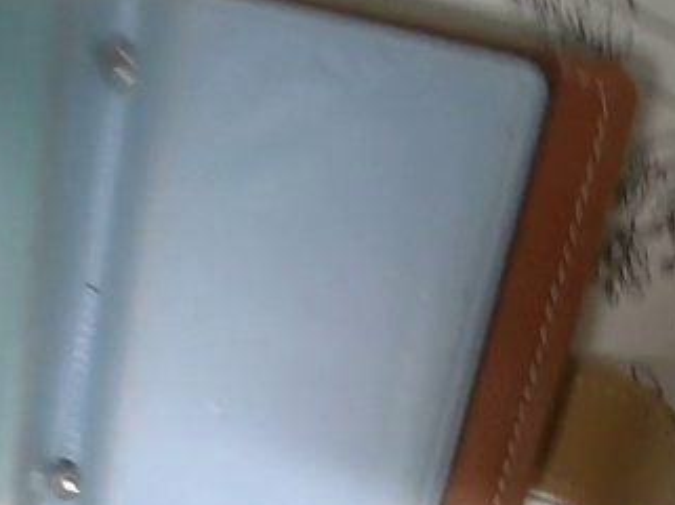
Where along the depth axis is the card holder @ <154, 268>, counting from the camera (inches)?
Around 5.0 inches

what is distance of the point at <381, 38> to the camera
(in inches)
Around 4.4 inches

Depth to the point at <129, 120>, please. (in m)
Around 0.127 metres

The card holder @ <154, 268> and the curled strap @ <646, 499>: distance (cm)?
Around 7.9 centimetres

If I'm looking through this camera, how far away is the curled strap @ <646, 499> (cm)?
Around 10.7 centimetres

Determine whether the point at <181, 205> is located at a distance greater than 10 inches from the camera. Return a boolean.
False

